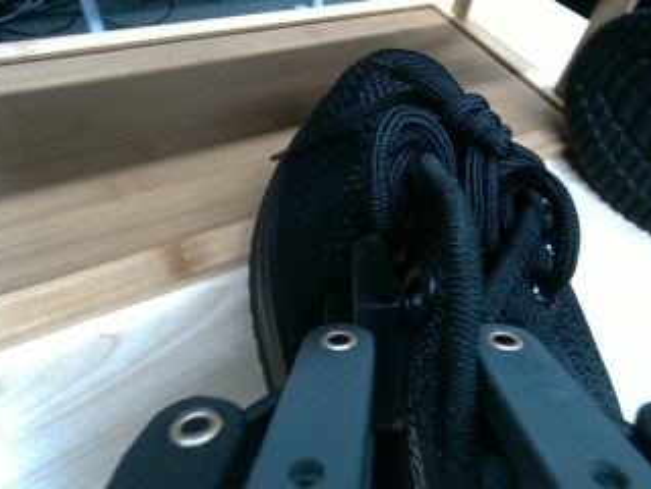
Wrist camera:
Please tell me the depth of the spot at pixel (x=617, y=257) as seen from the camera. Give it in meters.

The camera is 0.248 m from the spot at pixel (x=617, y=257).

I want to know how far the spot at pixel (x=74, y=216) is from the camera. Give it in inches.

Depth: 9.0 in.

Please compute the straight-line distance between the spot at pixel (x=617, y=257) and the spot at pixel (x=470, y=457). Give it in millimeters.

approx 236 mm

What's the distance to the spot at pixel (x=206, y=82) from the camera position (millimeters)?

310 mm, roughly.

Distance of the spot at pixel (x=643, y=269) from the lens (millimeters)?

Roughly 244 mm from the viewpoint.

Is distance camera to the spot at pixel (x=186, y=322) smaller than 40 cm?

Yep.

